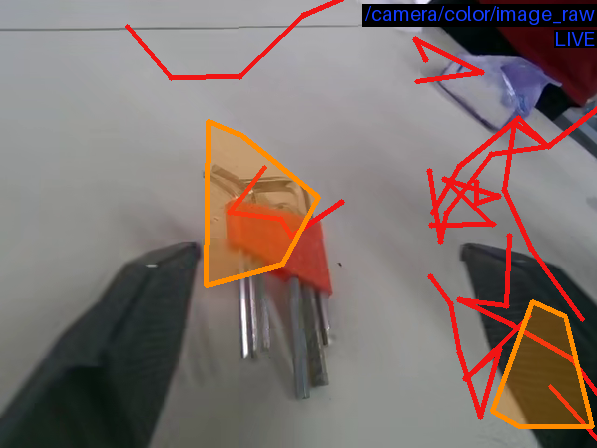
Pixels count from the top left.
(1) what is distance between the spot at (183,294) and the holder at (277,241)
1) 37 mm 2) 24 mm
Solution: 1)
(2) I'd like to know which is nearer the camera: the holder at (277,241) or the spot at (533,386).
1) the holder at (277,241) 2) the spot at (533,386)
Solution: 2)
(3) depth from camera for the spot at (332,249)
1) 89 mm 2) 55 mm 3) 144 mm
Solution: 3)
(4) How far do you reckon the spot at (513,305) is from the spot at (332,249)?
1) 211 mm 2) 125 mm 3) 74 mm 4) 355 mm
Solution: 3)
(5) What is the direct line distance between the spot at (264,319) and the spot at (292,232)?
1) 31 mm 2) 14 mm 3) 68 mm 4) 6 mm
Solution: 1)
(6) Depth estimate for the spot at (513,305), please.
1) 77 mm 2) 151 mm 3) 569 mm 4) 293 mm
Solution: 1)
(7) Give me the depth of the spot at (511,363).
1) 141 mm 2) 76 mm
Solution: 2)
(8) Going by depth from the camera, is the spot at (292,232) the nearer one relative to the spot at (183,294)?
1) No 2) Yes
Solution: 1)
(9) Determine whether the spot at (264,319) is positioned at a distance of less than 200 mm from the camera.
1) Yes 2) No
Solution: 1)
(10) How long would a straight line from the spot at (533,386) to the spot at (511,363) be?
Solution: 7 mm
